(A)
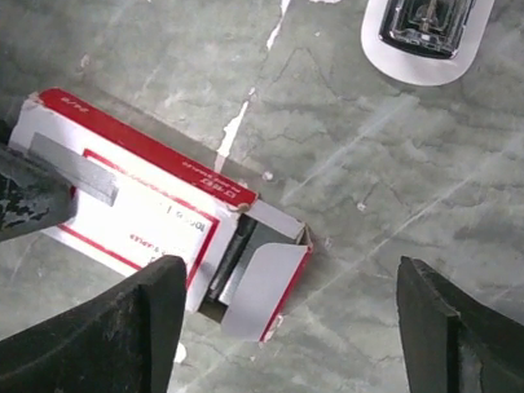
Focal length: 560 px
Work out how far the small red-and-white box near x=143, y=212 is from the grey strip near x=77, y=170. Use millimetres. 22 millimetres.
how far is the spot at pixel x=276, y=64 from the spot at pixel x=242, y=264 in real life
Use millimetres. 59 millimetres.
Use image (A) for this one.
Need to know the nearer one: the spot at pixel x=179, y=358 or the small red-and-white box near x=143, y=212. The small red-and-white box near x=143, y=212.
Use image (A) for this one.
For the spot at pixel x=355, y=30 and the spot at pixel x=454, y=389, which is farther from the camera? The spot at pixel x=355, y=30.
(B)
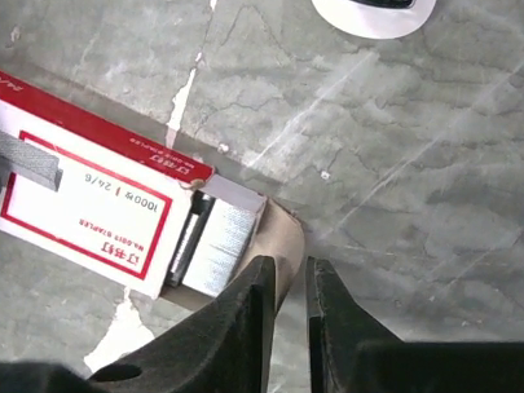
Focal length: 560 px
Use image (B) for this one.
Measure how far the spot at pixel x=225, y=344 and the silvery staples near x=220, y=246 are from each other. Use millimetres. 67 millimetres.
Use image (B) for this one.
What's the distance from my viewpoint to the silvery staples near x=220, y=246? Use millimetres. 155 millimetres.
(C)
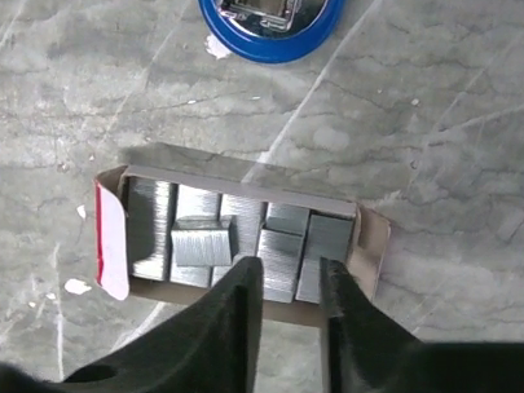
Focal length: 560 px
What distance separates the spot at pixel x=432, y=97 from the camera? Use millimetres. 152 millimetres.
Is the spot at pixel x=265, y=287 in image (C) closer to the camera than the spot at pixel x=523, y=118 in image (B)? No.
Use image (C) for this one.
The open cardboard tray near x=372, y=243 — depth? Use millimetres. 170 millimetres.
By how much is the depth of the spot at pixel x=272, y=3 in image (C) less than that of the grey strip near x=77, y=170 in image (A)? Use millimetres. 51 millimetres.
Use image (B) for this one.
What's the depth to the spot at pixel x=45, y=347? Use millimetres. 194 millimetres.
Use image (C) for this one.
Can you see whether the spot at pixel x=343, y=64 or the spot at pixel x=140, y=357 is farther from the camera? The spot at pixel x=343, y=64.
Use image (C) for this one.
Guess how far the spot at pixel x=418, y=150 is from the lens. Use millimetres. 159 millimetres.
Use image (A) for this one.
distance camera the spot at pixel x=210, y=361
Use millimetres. 191 millimetres.
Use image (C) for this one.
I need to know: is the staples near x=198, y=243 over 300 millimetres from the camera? No.
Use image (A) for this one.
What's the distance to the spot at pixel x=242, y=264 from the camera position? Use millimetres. 168 millimetres.
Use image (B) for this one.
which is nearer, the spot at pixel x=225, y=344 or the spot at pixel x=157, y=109 The spot at pixel x=225, y=344.
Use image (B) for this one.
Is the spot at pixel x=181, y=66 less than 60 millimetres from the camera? No.
